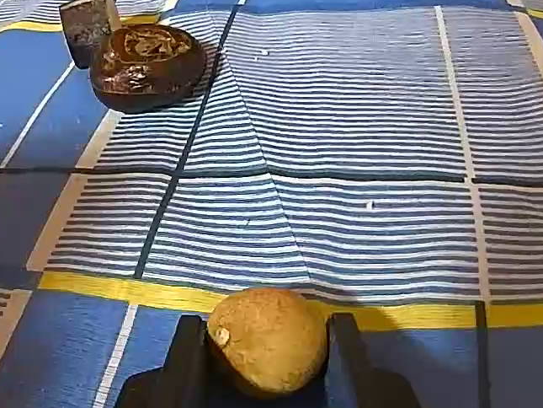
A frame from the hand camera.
If the picture were mirrored vertically, on which side of the dark brown wrinkled fruit located at (147, 66) would the small tan fruit located at (268, 335) show up, left or right?
A) right
B) left
Answer: A)
After turning the image 90 degrees counterclockwise, is the dark brown wrinkled fruit located at (147, 66) below or above the small tan fruit located at (268, 335)?
A) above
B) below
Answer: B)
Does reaching the small tan fruit located at (268, 335) with the camera take a longer move than reaching the dark brown wrinkled fruit located at (147, 66)?
A) no
B) yes
Answer: A)
